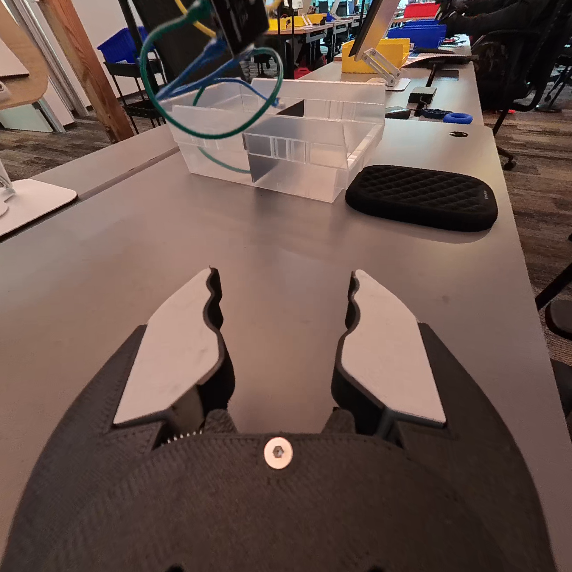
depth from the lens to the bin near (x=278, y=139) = 30.2 centimeters
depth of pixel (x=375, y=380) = 6.8 centimeters
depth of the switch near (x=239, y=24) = 28.5 centimeters
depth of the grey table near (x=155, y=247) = 28.8 centimeters
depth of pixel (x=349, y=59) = 116.3 centimeters
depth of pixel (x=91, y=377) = 18.4 centimeters
